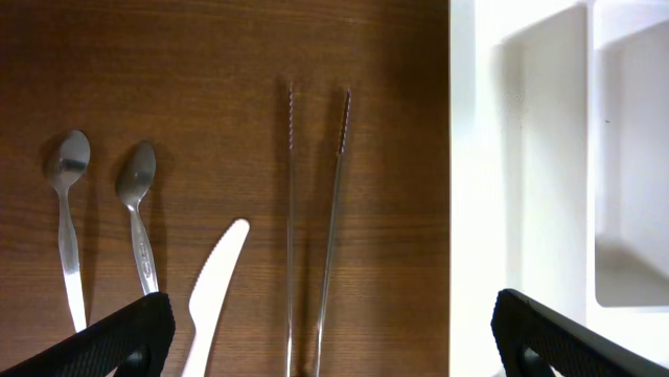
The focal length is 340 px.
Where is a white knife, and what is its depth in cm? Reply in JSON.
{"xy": [207, 296], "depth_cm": 23.7}
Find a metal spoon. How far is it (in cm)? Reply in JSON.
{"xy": [136, 177], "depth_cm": 23.3}
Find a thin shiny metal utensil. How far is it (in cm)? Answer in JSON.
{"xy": [66, 167], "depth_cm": 22.9}
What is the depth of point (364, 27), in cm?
25.0
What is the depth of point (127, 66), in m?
0.23
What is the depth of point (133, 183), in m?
0.23
